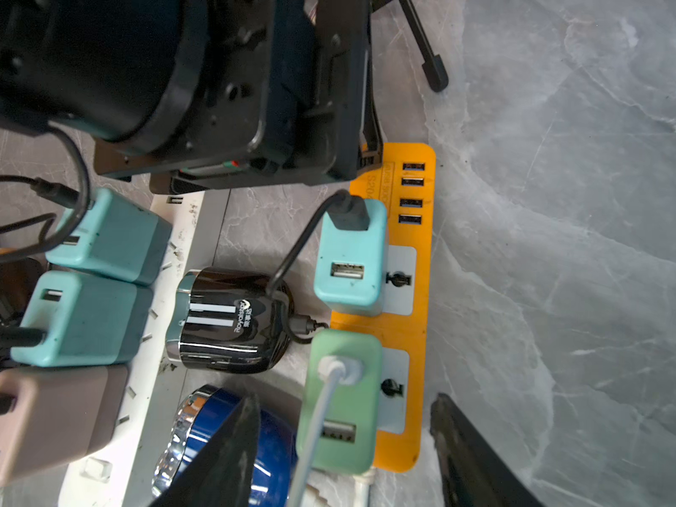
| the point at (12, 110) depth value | 68 millimeters |
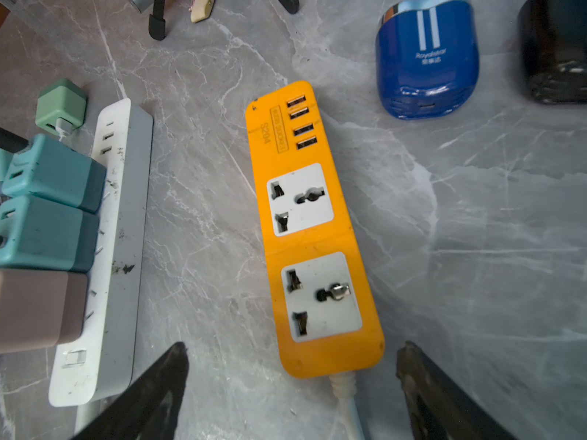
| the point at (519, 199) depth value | 133 millimeters |
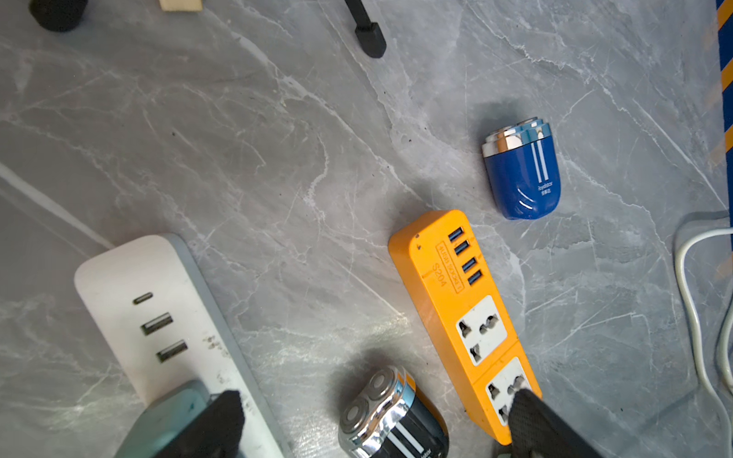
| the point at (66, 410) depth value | 157 millimeters |
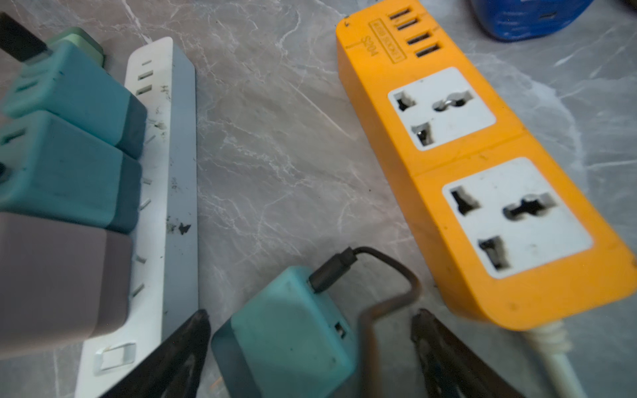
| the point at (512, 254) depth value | 75 millimeters |
